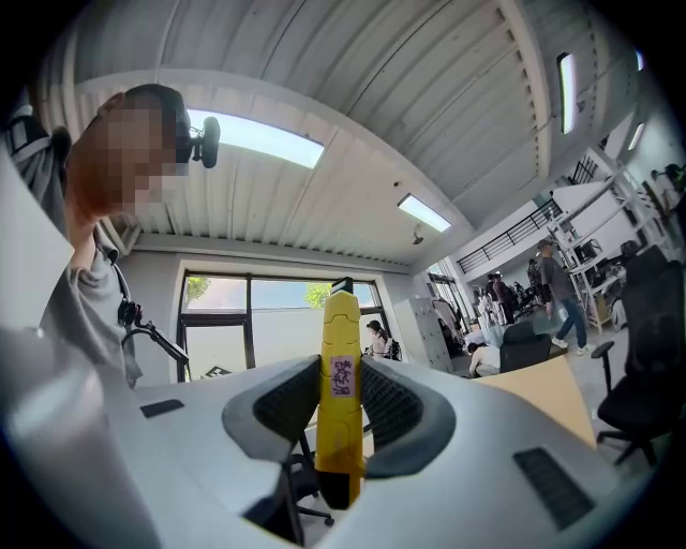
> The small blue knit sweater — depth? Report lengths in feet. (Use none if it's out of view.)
none
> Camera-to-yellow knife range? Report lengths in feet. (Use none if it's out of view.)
~0.3 feet
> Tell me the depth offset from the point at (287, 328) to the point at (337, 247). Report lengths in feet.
~1.4 feet
